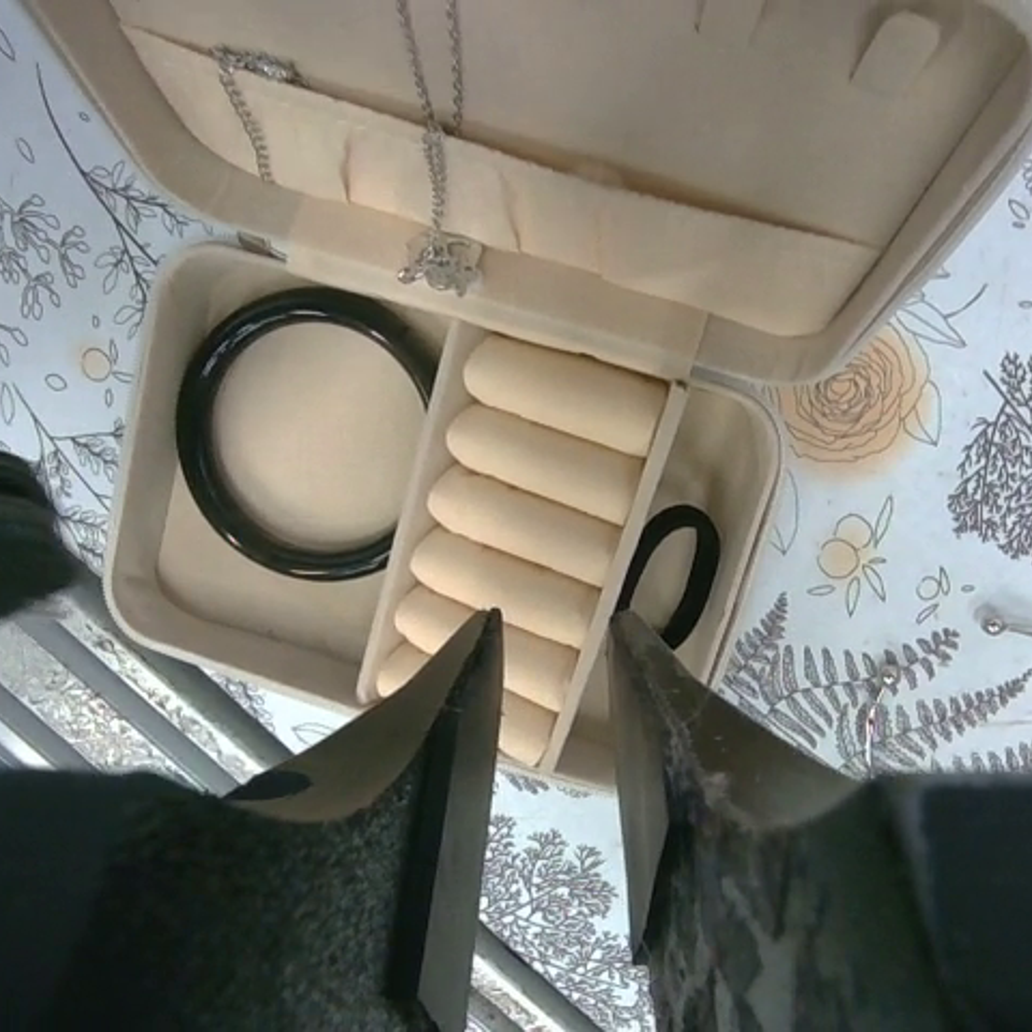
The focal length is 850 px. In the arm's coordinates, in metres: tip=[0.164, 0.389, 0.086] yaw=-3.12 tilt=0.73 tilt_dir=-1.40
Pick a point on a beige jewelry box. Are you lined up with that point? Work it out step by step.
Beige jewelry box: at (704, 188)
Going straight down, the gripper lands at: (587, 569)
Gap right in the image ~ 0.026 m
Gap up in the image ~ 0.078 m
Image right, in the arm's axes = (cos(yaw), sin(yaw)) = (cos(-3.12), sin(-3.12)) = (-1.000, -0.022)
Image up, in the arm's axes = (-sin(yaw), cos(yaw)) = (0.022, -1.000)
Move = gap right * image right + gap up * image up = 0.026 * (-1.000, -0.022) + 0.078 * (0.022, -1.000) = (-0.024, -0.079) m
Target = tip + move = (0.164, 0.389) + (-0.024, -0.079) = (0.140, 0.310) m
Distance to move = sqrt((-0.024)**2 + (-0.079)**2) = 0.083 m
Lined up (within 0.02 m)? 0.083 >= 0.02, so no
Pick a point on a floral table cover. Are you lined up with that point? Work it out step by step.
Floral table cover: at (1022, 463)
Going straight down, the gripper lands at: (587, 569)
Gap right in the image ~ 0.107 m
Gap up in the image ~ 0.024 m
Image right, in the arm's axes = (cos(yaw), sin(yaw)) = (cos(-3.12), sin(-3.12)) = (-1.000, -0.022)
Image up, in the arm's axes = (-sin(yaw), cos(yaw)) = (0.022, -1.000)
Move = gap right * image right + gap up * image up = 0.107 * (-1.000, -0.022) + 0.024 * (0.022, -1.000) = (-0.106, -0.026) m
Target = tip + move = (0.164, 0.389) + (-0.106, -0.026) = (0.058, 0.363) m
Distance to move = sqrt((-0.106)**2 + (-0.026)**2) = 0.109 m
Lined up (within 0.02 m)? 0.109 >= 0.02, so no
